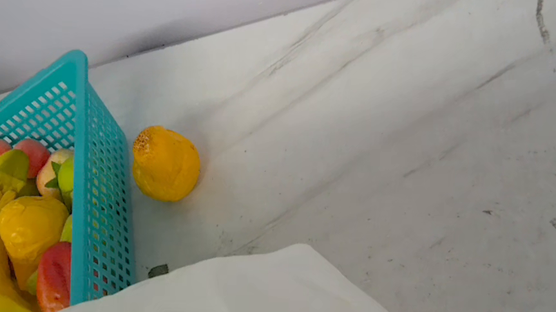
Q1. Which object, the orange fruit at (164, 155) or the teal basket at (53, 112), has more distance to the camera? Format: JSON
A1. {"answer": "teal basket"}

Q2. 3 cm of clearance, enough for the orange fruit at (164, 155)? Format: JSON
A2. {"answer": false}

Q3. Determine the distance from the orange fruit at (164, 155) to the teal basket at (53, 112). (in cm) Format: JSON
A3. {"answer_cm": 19.0}

